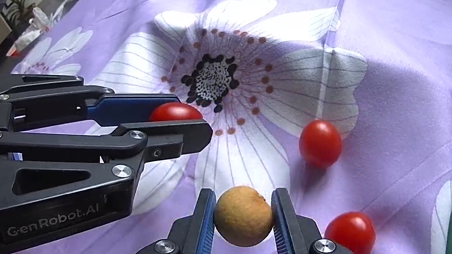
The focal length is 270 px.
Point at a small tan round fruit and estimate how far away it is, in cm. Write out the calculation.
Position in the image: (243, 216)
Endpoints: (223, 237), (262, 196)
Apparent size = sqrt((262 - 223)**2 + (237 - 196)**2) = 57 px
Actual size ~ 2.4 cm
Distance from the camera = focal length * actual size / apparent size = 270 * 2.4 / 57 = 11.4 cm
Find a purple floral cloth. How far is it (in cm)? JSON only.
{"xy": [274, 36], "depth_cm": 20.5}
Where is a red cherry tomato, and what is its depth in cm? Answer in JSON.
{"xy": [352, 230], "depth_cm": 12.2}
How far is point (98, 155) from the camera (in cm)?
8.8
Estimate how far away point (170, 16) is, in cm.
25.7
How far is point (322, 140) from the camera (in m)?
0.154
